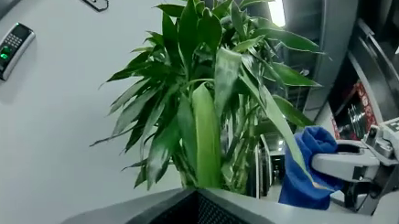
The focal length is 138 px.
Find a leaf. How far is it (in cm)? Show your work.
Location: (205, 135)
Endpoints: (196, 137), (219, 136)
Apparent span = sqrt((219 - 196)^2 + (137 - 136)^2) = 23 px
Real span ≈ 3.0 cm
Distance from the camera = focal length * real span / apparent span = 138 * 3.0 / 23 = 18.0 cm
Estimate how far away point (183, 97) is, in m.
0.232
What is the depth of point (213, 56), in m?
0.360
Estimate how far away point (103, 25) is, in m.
0.496
